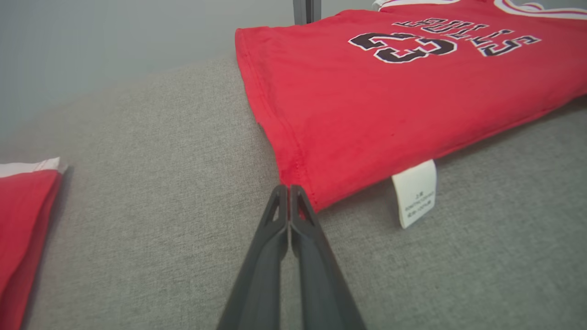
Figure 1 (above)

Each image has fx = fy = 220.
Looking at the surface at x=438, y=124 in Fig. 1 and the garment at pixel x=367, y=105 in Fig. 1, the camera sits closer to the surface at x=438, y=124 in Fig. 1.
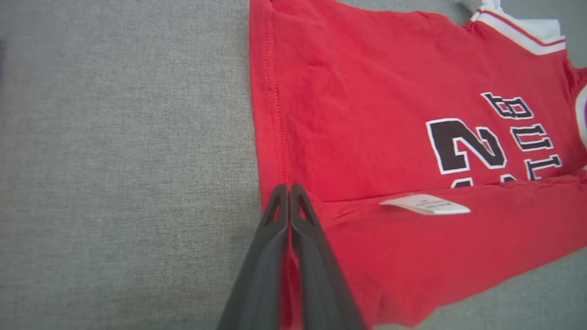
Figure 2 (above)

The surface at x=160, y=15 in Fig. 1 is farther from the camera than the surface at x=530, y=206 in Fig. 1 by 12.9 in.
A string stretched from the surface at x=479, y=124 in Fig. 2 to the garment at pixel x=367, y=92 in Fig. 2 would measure 4.2 in.
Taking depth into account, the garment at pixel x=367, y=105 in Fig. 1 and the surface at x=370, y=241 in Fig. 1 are 3.8 in apart.
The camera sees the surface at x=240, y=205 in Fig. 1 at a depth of 6.0 in.
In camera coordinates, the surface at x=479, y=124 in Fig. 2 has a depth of 7.4 in.
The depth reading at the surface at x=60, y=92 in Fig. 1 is 20.5 in.
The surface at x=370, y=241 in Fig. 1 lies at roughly 5.2 in from the camera.
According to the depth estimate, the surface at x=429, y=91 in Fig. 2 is 7.4 in from the camera.
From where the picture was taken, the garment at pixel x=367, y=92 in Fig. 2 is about 6.8 in away.
